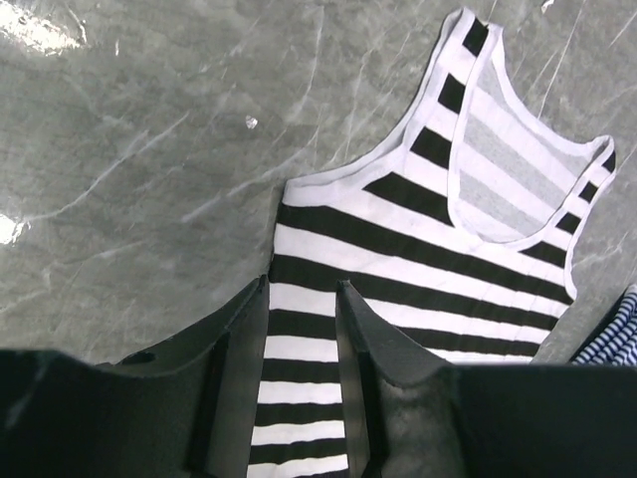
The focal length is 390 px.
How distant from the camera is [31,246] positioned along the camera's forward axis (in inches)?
7.20

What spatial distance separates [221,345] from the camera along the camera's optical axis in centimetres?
8.5

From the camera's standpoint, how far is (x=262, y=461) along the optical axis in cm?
31.0

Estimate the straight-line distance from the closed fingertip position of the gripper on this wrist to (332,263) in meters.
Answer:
0.128

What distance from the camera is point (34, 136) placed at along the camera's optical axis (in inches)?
6.67

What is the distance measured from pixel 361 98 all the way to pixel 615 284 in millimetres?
520

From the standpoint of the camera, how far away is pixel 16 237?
17.9cm

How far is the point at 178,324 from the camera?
0.234 m

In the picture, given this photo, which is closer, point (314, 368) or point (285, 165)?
point (285, 165)

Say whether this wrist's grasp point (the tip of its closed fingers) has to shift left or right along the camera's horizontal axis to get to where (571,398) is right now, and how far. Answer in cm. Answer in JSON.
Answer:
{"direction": "right", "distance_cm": 2.7}

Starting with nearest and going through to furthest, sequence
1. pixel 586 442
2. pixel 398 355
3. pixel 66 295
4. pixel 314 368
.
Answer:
pixel 586 442
pixel 398 355
pixel 66 295
pixel 314 368

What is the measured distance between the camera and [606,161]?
0.414 metres

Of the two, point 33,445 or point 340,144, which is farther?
point 340,144

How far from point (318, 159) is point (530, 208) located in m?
0.245

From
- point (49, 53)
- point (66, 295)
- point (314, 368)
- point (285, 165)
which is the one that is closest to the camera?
point (49, 53)

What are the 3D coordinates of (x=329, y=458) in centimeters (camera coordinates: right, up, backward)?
(1.2, -19.7, -35.1)

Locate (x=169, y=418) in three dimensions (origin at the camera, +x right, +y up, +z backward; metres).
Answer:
(-0.021, -0.025, -0.055)

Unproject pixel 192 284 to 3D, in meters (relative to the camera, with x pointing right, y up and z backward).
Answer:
(-0.074, -0.025, -0.230)

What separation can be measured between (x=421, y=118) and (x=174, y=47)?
0.541 feet

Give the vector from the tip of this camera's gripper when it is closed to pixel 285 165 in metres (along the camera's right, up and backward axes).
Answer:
(-0.013, 0.063, -0.084)

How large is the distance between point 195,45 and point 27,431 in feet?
0.637

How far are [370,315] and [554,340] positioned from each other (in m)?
0.515

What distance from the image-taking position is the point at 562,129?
359mm

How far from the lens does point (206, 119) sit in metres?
0.202

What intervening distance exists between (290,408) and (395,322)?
0.365 feet

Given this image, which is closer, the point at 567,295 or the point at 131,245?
the point at 131,245

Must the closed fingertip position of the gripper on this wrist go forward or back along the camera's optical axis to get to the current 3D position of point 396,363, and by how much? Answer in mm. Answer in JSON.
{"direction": "back", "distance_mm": 77}
